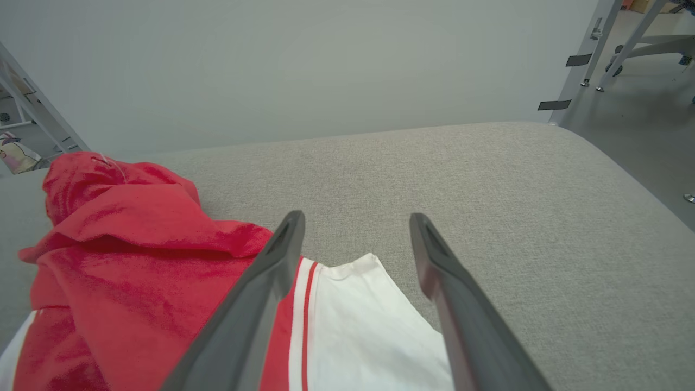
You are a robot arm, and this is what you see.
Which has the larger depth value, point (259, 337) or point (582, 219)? point (582, 219)
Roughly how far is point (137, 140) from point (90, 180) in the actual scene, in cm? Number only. 56.3
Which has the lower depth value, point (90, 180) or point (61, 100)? point (90, 180)
